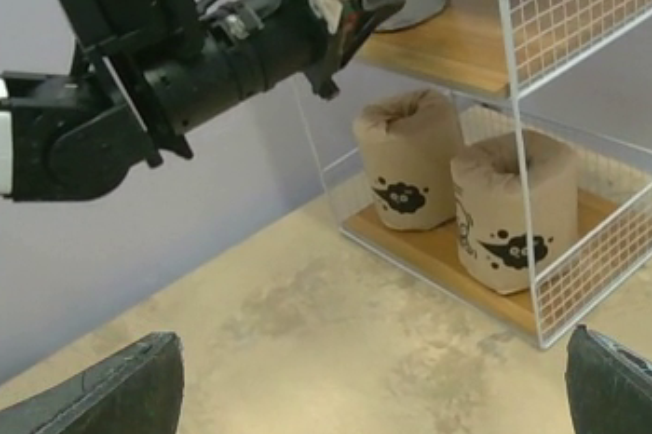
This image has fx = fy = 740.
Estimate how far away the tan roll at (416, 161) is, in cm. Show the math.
True size ≈ 14.0 cm
Edges: (397, 97), (435, 225)
Size in the image = √((435 − 397)² + (225 − 97)²) = 134 px
Depth = focal length × true size / size in the image = 740 × 14.0 / 134 = 77.3 cm
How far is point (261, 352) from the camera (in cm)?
71.4
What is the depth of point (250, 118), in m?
0.855
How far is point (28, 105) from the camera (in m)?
0.388
